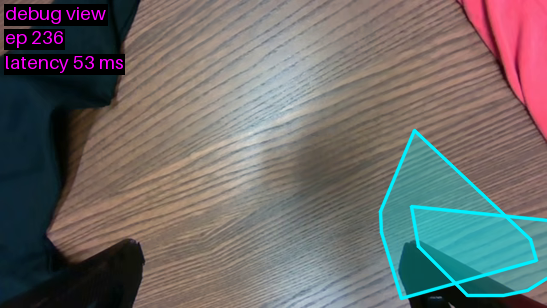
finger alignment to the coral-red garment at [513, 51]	19.0 cm right, then 5.4 cm up.
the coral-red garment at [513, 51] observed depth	21.6 cm.
